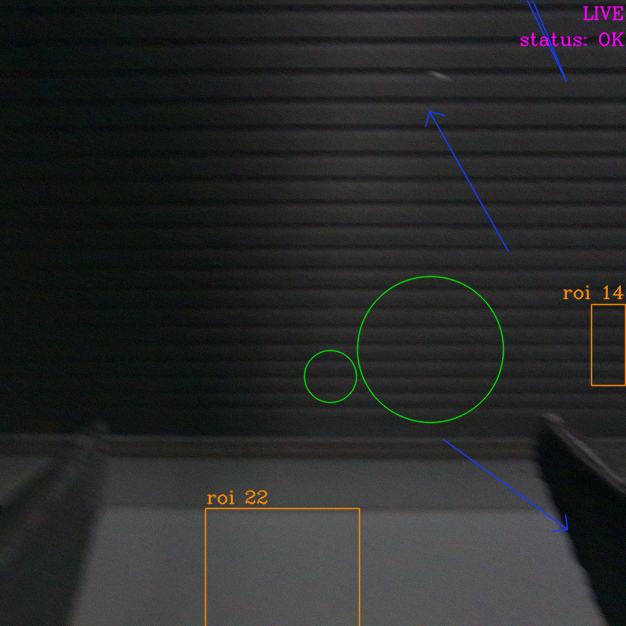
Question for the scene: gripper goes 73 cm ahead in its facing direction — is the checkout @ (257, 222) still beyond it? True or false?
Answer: False
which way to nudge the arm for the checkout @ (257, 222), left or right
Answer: left
